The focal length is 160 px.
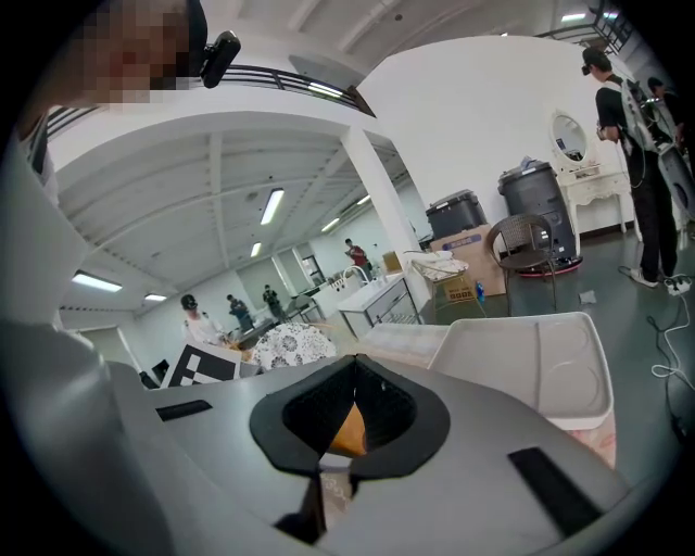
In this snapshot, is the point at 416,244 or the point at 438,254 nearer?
the point at 438,254

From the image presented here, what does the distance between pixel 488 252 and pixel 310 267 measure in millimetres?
4221

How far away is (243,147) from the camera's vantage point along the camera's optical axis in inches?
52.58

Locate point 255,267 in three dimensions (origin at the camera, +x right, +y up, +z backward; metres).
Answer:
(-2.953, 0.285, -4.526)

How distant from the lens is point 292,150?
5.974ft

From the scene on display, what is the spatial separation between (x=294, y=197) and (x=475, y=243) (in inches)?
133.00

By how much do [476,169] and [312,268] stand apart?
4297 millimetres

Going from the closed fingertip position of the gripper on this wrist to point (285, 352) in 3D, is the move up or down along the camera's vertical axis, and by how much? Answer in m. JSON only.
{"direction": "down", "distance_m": 0.294}

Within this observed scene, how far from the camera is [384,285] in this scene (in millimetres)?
1603

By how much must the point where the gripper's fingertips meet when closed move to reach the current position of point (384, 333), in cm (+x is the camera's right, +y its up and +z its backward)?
(11.2, -13.6, -41.8)

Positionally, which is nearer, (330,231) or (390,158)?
(390,158)

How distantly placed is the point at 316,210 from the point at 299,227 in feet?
2.321

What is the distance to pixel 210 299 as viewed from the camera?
12.773 feet

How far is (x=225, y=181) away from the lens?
5.533 feet

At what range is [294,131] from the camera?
4.919 feet

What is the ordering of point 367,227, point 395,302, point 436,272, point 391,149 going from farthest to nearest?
1. point 367,227
2. point 391,149
3. point 395,302
4. point 436,272

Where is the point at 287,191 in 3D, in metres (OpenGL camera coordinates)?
(-1.274, 1.647, -2.823)

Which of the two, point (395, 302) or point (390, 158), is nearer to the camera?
point (395, 302)

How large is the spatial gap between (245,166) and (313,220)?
2950 mm

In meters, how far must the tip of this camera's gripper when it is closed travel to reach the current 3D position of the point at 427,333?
0.391

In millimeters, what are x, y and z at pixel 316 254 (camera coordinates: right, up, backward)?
(-1074, 655, -4680)

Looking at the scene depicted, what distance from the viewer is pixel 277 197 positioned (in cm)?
227.9

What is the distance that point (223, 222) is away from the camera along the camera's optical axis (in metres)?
2.522

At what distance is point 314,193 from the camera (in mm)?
3272

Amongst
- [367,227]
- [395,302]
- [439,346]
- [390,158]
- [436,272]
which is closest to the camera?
[439,346]

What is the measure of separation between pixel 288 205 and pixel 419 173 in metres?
2.860

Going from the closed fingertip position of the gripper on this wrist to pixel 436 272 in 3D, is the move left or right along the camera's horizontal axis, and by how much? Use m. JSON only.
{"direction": "right", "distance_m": 0.616}
